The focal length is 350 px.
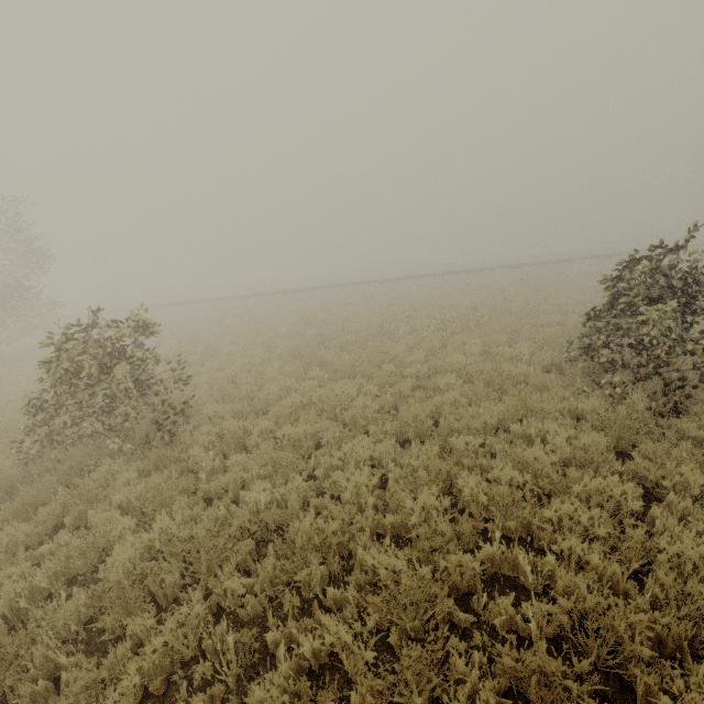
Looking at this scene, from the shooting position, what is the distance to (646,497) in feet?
16.0

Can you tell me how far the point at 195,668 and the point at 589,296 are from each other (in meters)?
19.8

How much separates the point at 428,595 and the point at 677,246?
6.96 meters

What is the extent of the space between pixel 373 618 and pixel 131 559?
114 inches

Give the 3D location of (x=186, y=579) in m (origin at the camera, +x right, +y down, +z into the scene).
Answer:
(-1.99, 2.72, 4.22)

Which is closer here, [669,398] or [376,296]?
[669,398]

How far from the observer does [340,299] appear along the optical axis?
2416 cm

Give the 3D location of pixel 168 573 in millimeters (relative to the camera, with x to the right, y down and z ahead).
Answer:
(-2250, 2723, 4324)

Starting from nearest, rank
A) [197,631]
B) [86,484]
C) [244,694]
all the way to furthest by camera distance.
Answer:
1. [244,694]
2. [197,631]
3. [86,484]

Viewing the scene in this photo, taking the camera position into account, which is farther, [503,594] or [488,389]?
[488,389]

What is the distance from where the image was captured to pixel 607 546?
3.92m

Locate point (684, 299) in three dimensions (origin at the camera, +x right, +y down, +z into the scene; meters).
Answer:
(5.86, -0.92, 6.20)

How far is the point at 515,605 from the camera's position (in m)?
3.68

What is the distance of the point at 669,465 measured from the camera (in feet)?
15.6

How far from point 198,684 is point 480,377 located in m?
7.25

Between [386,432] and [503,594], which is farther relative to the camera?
[386,432]

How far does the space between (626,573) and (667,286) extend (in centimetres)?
506

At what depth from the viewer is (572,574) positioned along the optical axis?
3.54 metres

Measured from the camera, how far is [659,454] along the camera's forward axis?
203 inches

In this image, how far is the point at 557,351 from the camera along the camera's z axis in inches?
380

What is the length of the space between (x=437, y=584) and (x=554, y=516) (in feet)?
5.62

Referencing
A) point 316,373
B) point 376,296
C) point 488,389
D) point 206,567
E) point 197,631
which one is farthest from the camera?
point 376,296
